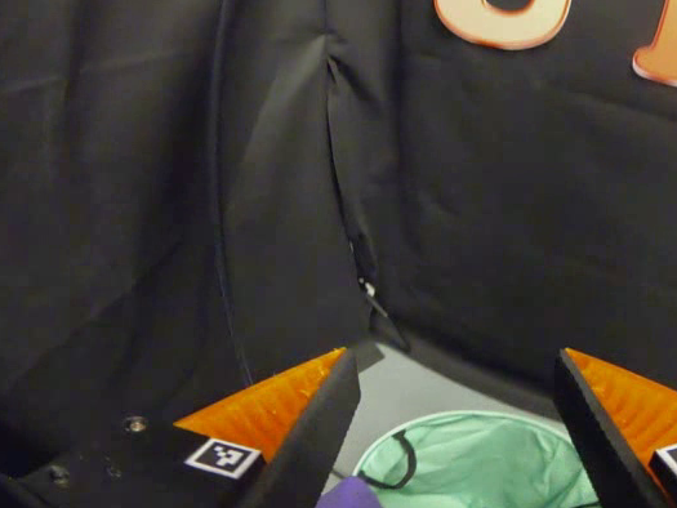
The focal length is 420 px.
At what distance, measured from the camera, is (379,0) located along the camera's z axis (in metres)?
0.679

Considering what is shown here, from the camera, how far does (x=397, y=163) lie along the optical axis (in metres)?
0.876

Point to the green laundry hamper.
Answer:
(488, 476)

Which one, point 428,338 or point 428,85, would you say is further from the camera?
point 428,338

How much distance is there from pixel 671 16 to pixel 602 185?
0.359 metres

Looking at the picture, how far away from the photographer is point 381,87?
31.08 inches

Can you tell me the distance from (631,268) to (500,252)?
0.890 feet

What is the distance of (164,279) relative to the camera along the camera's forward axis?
2.458 ft

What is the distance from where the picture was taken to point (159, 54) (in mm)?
544

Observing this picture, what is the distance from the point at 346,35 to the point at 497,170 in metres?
0.434

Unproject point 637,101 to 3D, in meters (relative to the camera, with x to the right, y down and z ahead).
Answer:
(0.465, -0.265, 0.481)

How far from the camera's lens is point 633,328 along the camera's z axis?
681 millimetres

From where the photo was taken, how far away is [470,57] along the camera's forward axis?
25.18 inches

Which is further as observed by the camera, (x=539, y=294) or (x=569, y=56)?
(x=539, y=294)

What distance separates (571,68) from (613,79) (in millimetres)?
75

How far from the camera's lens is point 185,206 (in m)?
0.708

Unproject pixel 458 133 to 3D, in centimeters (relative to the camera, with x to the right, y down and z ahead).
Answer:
(22.6, -26.2, 73.4)

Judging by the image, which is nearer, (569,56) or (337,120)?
(569,56)
